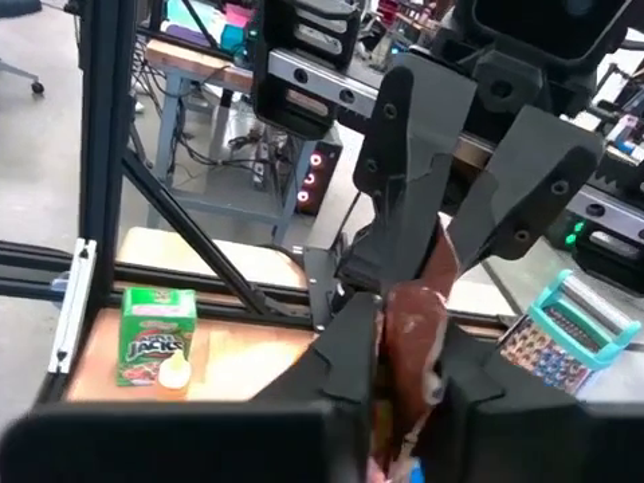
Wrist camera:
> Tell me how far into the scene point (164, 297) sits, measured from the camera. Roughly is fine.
It's 0.47 m away.
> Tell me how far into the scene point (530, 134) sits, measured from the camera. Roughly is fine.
It's 0.13 m away.
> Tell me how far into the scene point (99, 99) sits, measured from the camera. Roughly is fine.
It's 0.44 m away.
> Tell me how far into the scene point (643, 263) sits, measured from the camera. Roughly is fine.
It's 0.17 m away.
